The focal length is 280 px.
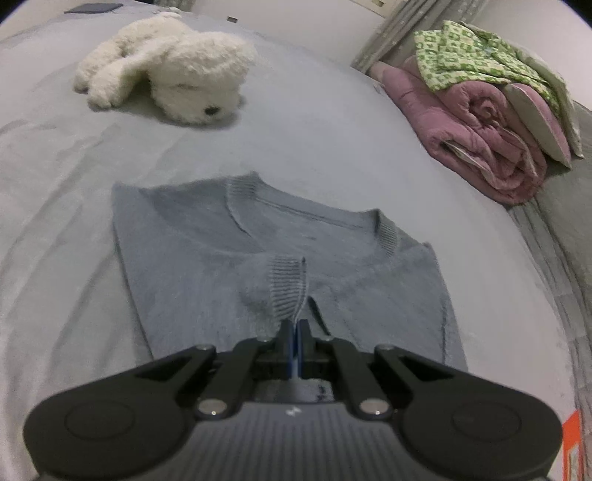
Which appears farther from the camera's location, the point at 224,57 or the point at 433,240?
the point at 433,240

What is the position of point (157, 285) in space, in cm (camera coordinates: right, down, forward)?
(-8.7, 1.5, 16.1)

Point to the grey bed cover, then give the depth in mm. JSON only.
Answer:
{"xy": [314, 122], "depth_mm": 425}

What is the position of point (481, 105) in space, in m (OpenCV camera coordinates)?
(0.519, -0.429, 0.540)

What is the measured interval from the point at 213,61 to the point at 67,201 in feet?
0.680

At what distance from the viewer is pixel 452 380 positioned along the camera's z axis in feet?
0.221

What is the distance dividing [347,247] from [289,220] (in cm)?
6.4

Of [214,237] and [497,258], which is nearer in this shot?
[214,237]

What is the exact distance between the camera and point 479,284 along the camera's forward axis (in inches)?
14.28

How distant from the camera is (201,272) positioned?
0.173 m

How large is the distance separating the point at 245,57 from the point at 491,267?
52.5 centimetres

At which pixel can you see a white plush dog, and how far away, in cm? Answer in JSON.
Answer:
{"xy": [174, 67], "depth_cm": 22.6}

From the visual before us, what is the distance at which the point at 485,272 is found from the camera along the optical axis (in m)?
0.399

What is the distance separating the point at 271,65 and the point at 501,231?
2.367 ft

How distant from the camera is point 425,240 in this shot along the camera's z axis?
356mm

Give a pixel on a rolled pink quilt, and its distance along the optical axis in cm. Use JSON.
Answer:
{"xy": [477, 137], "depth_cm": 59.3}

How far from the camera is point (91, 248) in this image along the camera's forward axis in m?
0.159

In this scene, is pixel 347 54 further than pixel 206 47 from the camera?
Yes

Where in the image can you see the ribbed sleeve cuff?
(287, 285)

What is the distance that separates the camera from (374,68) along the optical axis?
1487mm

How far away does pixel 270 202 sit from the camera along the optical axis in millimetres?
256
